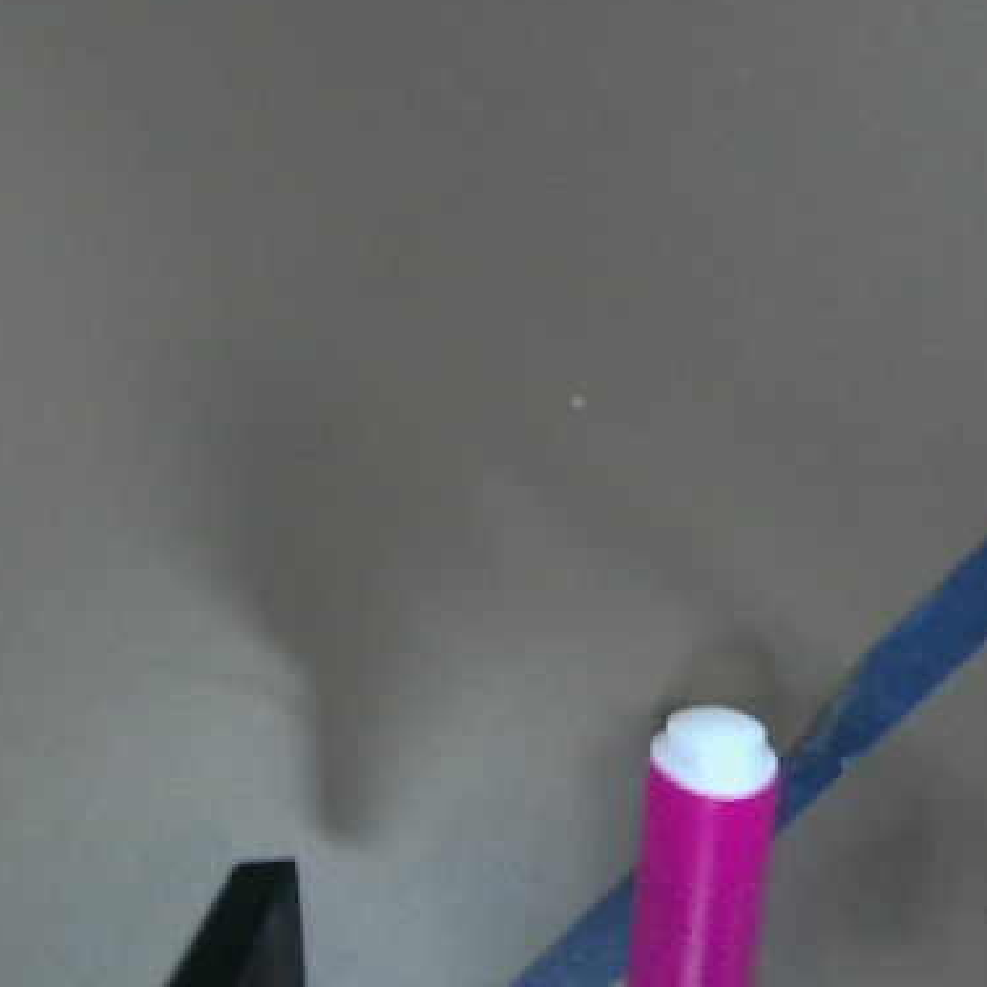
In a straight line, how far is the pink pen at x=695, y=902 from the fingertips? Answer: 17 millimetres
